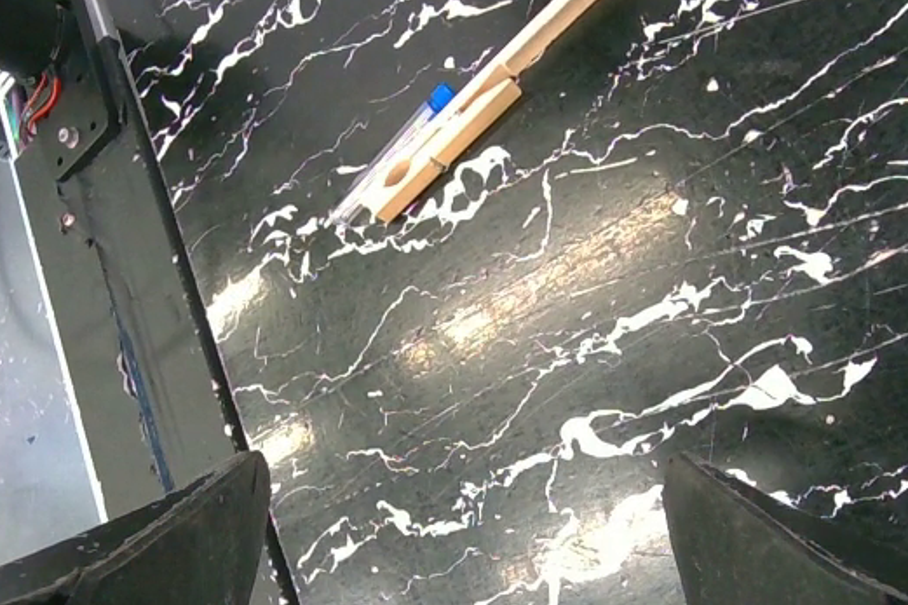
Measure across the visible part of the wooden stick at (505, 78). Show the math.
True size ≈ 1.9 cm
Opposite edges: (489, 61), (519, 93)
Size in the image = √((519 − 489)² + (93 − 61)²) = 44 px
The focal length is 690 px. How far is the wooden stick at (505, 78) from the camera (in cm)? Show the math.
Depth = focal length × true size ÷ size in the image = 690 × 1.9 ÷ 44 = 29.8 cm
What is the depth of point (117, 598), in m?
0.086
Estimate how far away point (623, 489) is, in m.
0.279
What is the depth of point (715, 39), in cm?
26.8
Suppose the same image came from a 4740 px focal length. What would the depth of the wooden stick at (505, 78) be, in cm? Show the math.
Depth = focal length × true size ÷ size in the image = 4740 × 1.9 ÷ 44 = 204.7 cm
